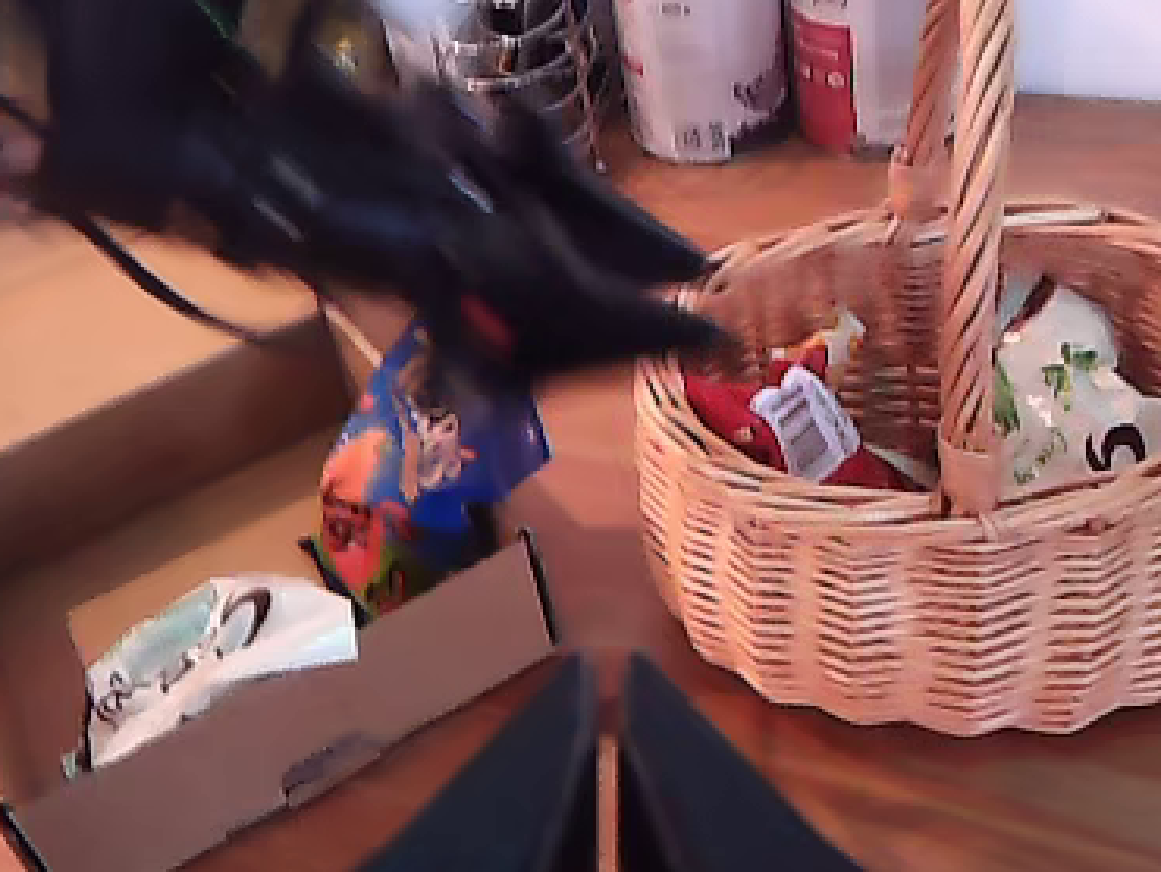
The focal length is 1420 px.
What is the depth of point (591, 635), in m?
0.563
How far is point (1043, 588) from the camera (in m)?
0.429
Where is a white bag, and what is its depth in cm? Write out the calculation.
Location: (211, 660)
Endpoints: (90, 701), (338, 595)
Size in pixels = sqrt((338 - 90)**2 + (701 - 595)**2) = 270 px
Real size ~ 9.3 cm
Depth = focal length * real size / size in pixels = 1420 * 9.3 / 270 = 48.9 cm
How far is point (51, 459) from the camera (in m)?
0.628
